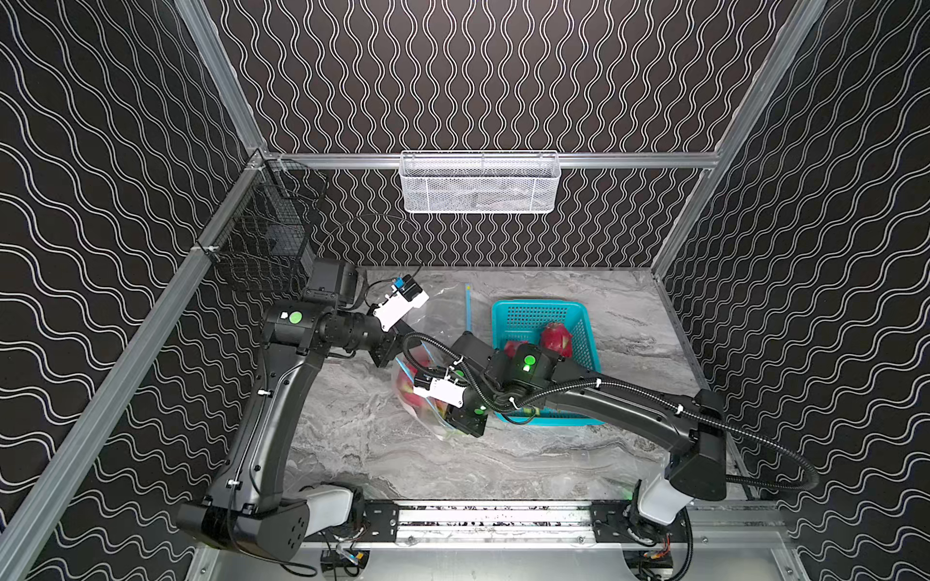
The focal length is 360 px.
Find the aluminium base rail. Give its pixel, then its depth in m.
(450, 525), 0.771 m
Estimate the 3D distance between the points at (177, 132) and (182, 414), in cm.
53.6
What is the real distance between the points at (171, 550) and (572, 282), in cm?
116.7
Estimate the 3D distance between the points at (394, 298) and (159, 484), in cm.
55.0
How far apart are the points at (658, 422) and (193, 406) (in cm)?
83.0
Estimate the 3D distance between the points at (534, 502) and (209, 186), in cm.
97.8
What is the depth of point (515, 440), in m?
0.88
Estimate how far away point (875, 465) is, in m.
0.58
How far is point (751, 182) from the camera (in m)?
0.86
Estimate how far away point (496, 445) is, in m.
0.86
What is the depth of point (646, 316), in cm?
110.6
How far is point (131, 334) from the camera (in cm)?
58.2
